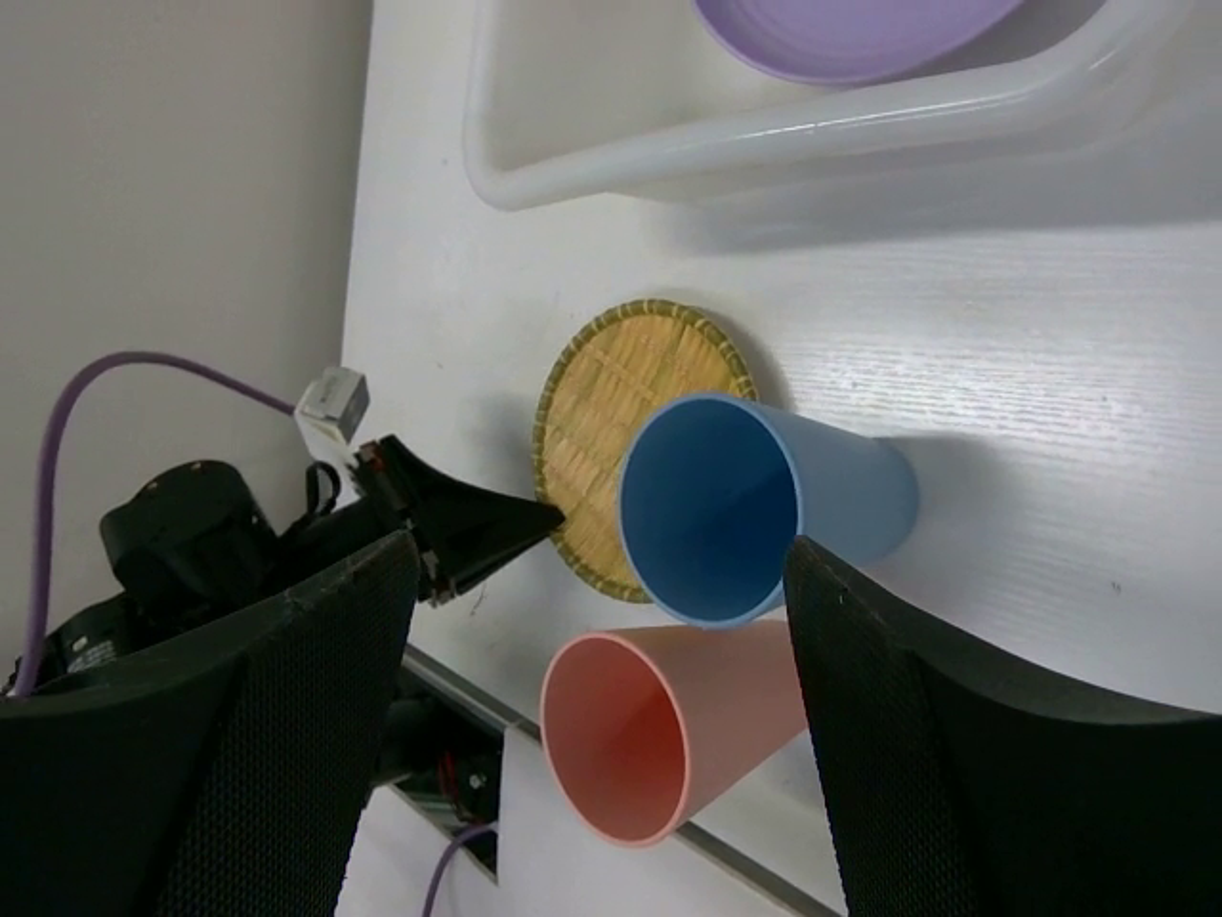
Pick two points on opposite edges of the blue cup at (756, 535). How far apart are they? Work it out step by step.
Physical size ~ 7.9 cm
Opposite edges: (729, 627), (792, 415)
Size in pixels = sqrt((792 - 729)**2 + (627 - 415)**2) = 221 px
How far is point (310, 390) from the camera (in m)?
0.47
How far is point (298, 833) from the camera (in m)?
0.10
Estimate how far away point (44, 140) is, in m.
0.61
